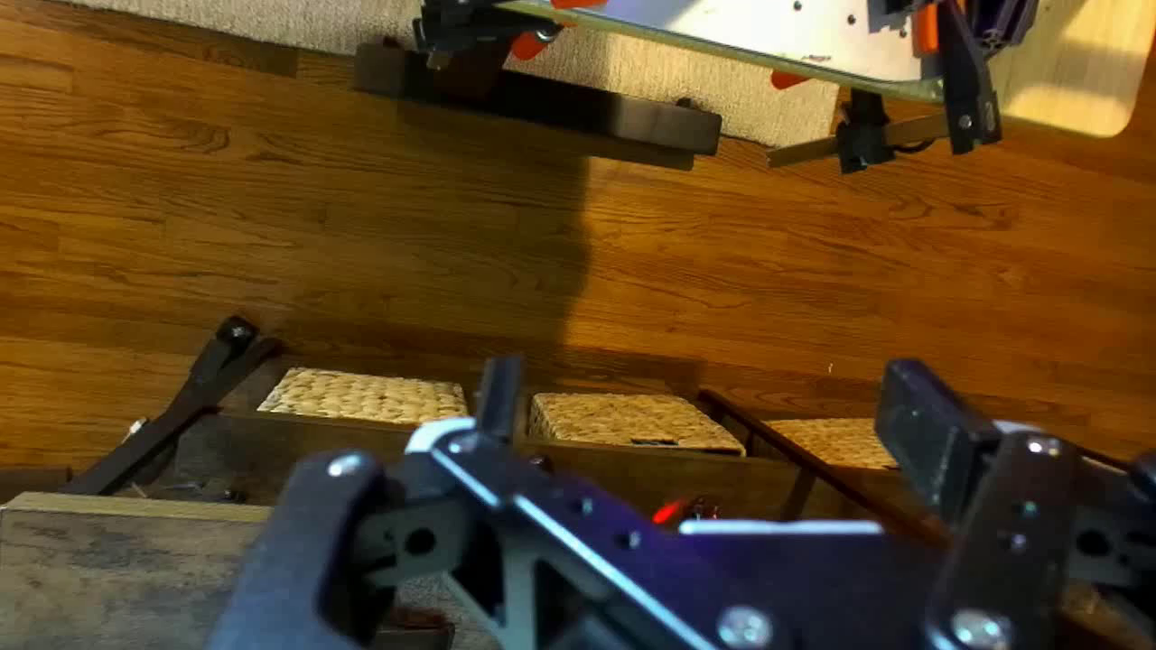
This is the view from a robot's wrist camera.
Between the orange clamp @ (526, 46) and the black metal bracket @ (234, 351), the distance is 36 in.
